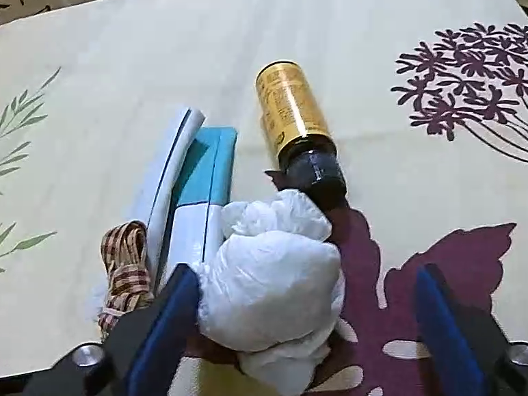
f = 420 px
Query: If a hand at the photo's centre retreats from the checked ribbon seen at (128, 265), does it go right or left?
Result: right
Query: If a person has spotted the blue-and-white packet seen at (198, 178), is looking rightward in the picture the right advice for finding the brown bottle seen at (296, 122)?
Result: yes
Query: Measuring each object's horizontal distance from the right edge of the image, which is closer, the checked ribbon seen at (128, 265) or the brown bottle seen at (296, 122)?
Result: the brown bottle
